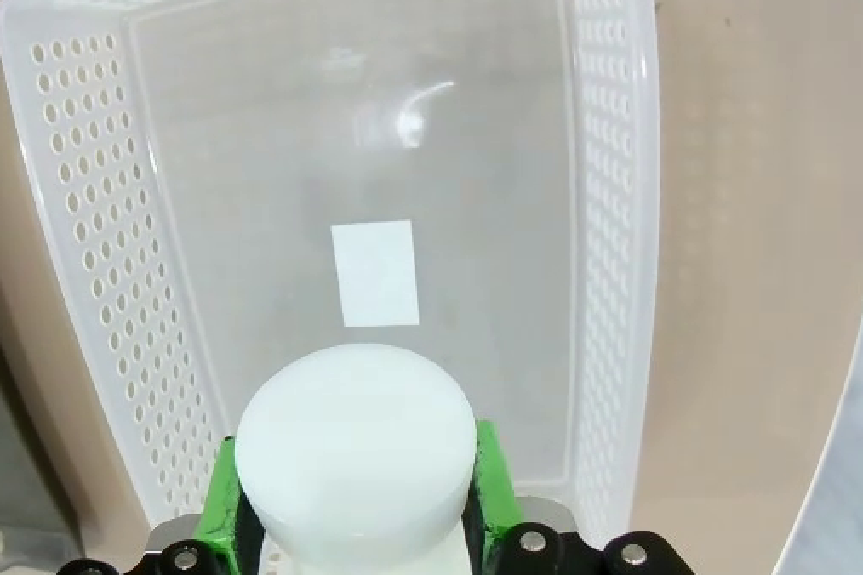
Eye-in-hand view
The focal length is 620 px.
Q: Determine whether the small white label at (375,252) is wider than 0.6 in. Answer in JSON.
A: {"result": true}
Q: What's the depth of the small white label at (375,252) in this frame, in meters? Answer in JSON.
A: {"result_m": 0.277}
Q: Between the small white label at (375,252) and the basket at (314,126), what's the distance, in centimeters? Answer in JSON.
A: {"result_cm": 6.2}
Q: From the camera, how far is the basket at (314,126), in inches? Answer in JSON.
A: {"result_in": 10.0}
